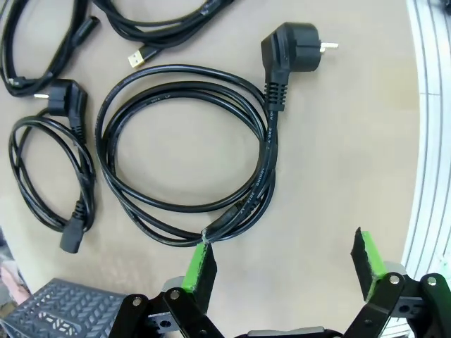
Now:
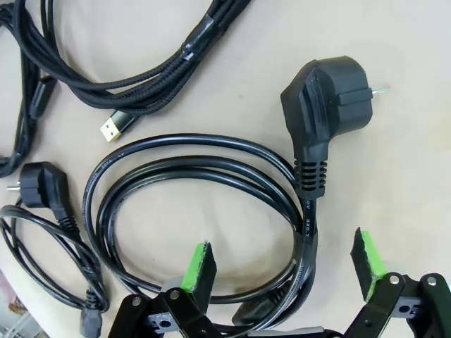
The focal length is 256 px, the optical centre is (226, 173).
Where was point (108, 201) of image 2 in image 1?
[120, 113]
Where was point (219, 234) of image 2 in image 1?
[202, 149]
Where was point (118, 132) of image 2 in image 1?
[141, 60]
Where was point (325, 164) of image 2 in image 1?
[285, 88]
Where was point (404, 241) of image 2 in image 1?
[356, 180]
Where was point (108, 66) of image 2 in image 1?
[143, 15]
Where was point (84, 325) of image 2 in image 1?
[65, 236]
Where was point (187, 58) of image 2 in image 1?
[203, 13]
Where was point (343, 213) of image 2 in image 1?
[302, 142]
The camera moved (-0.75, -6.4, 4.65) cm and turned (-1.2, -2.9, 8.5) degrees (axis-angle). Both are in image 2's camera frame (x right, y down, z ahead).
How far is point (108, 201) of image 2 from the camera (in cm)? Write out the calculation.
Same point in image 1: (120, 113)
Lens distortion: too large to triangulate
Depth ≈ 17.0 cm
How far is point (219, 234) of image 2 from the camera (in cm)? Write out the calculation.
Same point in image 1: (202, 149)
Lens distortion: small
With the camera's turn undone = (202, 149) rotated by (1.2, 2.9, -8.5) degrees = (211, 147)
Disparity in y = 147 - 234 = -87 px
Pixels from centre = 147 - 173 = -26 px
Depth = (focal length · move down - pixels from centre · move ahead) / disparity = (256 · (-6.4) - (-26) · 4.65) / (-87) = (-1638.4 - (-120.9)) / (-87) = -1517.5 / (-87) = 17.4 cm
